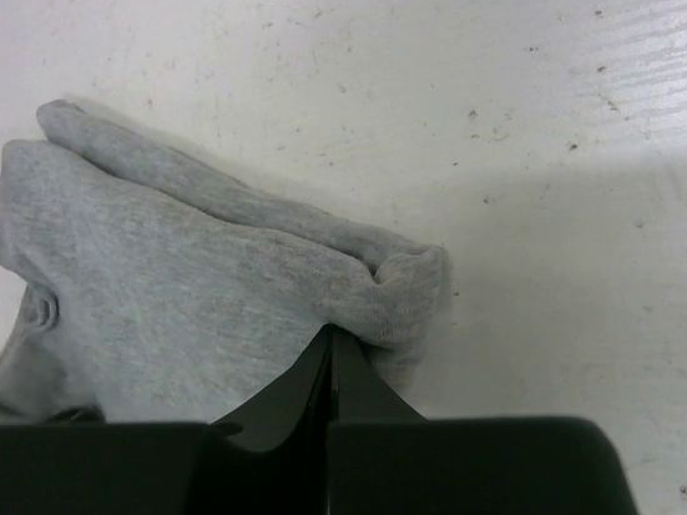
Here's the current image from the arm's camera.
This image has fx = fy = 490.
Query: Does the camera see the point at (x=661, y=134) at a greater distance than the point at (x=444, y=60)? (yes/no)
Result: no
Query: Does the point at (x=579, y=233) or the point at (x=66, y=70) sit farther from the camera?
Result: the point at (x=66, y=70)
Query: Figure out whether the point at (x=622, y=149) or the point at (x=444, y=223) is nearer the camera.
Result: the point at (x=622, y=149)
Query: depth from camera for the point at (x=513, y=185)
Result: 12.7 centimetres
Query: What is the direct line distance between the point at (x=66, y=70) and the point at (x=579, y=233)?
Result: 23.5 centimetres
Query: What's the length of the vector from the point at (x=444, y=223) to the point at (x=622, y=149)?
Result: 4.8 centimetres
